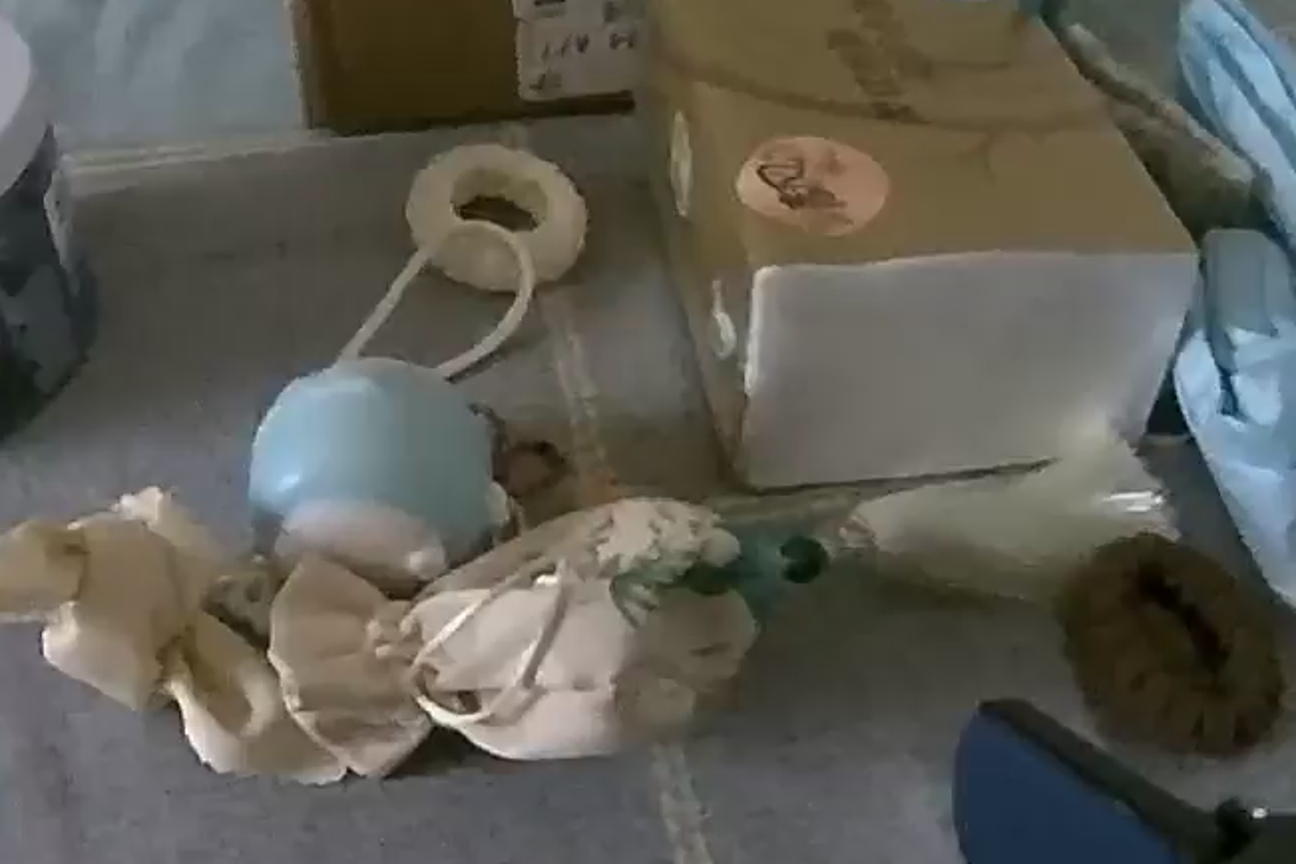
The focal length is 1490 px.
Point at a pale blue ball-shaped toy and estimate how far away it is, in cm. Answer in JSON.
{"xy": [373, 454], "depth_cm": 26.0}
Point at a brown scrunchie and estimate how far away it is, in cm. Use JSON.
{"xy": [1169, 644], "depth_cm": 25.1}
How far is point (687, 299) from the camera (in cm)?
32.8
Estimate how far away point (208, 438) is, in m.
0.320
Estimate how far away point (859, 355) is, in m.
0.275
